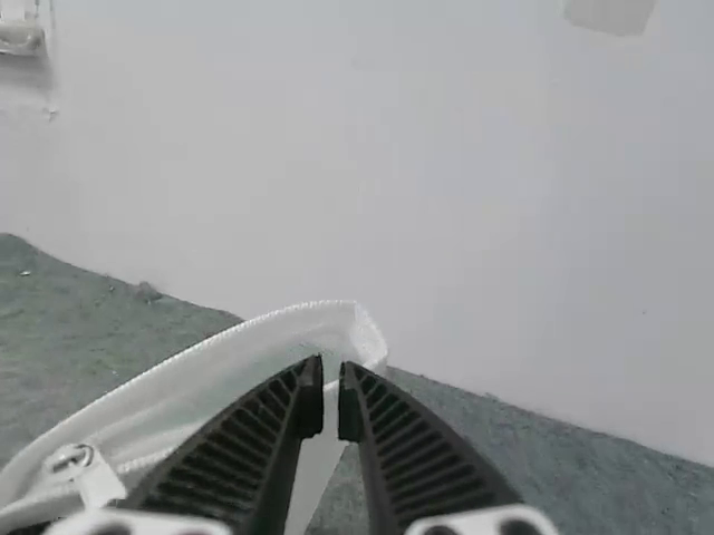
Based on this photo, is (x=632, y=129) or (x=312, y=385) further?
(x=632, y=129)

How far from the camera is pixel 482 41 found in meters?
0.36

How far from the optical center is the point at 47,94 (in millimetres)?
540

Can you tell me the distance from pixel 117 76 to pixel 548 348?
48.2 centimetres

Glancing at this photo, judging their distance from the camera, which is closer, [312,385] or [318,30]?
[312,385]

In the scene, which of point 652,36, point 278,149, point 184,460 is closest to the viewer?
point 184,460

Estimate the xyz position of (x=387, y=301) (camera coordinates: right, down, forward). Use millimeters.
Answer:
(20, 31, 468)

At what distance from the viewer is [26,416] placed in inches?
14.87

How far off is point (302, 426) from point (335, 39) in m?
0.37

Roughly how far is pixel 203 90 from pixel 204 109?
0.02 m

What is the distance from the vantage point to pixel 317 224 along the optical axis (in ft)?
1.57

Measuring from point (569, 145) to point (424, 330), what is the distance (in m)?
0.20

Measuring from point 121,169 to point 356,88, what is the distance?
285mm

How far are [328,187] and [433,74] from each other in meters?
0.14

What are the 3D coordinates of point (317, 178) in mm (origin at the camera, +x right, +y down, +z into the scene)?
(-45, -82, 461)

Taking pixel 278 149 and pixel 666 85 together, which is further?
pixel 278 149

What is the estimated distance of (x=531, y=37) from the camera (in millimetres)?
346

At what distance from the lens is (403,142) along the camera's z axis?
0.41 m

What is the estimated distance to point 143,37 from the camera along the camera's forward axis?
0.48 meters

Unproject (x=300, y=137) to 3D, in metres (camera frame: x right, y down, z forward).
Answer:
(-0.059, -0.118, 0.455)

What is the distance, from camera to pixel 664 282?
1.192 feet

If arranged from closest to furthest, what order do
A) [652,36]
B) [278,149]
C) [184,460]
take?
[184,460] < [652,36] < [278,149]

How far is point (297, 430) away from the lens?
11.4cm
